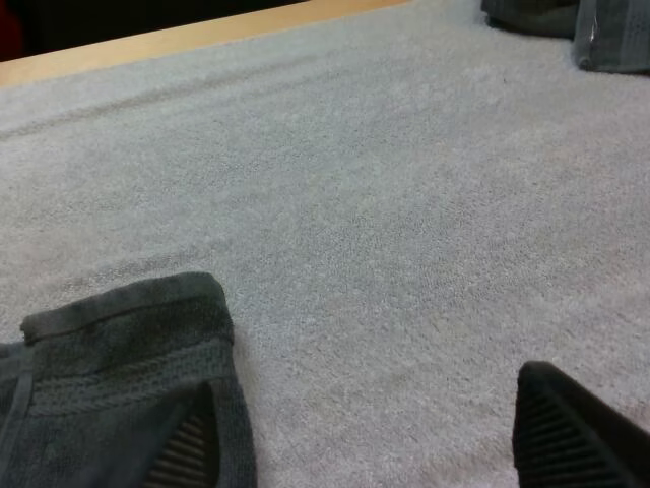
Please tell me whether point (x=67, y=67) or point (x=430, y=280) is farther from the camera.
point (x=67, y=67)
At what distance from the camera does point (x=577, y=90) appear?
about 48.0cm
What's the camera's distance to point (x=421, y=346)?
about 33.0cm
